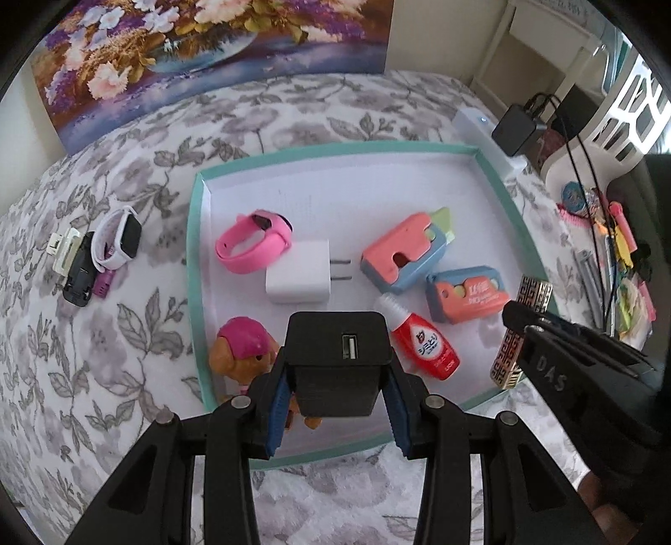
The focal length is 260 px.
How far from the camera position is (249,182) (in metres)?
0.214

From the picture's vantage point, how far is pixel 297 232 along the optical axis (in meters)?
0.204

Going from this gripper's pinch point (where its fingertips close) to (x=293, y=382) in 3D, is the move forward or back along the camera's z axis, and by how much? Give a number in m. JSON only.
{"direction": "back", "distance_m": 0.028}

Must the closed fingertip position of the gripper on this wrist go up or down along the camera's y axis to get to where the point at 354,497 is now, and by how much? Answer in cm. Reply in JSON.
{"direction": "down", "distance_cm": 12.3}

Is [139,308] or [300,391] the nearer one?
[300,391]

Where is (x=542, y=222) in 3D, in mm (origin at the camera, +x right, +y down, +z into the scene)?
(271, -86, 246)

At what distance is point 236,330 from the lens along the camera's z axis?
5.64 inches

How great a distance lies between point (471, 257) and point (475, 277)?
0.129 feet

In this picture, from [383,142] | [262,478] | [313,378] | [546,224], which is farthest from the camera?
[546,224]

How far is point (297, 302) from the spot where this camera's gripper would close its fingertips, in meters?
0.066

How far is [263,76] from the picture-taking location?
28.0 centimetres

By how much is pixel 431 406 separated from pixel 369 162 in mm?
224

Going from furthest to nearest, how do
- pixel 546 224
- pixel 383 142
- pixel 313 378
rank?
1. pixel 546 224
2. pixel 383 142
3. pixel 313 378

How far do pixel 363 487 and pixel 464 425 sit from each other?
0.458ft

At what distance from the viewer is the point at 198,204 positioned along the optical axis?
18.5cm

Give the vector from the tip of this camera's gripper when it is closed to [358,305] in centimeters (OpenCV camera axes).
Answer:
(1.8, -2.2, 5.9)

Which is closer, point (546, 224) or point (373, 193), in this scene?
point (373, 193)

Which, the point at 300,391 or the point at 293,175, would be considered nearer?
the point at 300,391

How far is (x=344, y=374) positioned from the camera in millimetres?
97

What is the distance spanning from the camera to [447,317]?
17.3cm

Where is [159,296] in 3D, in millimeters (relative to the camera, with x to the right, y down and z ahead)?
(-147, 7, 181)

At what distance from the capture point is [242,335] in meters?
0.142

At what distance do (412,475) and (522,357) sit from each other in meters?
0.136

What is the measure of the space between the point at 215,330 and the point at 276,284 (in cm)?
6.3

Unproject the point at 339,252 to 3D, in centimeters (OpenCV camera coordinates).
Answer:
(0.4, -2.8, 20.2)

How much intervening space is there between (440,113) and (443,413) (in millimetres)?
385

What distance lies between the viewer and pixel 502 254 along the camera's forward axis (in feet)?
0.714
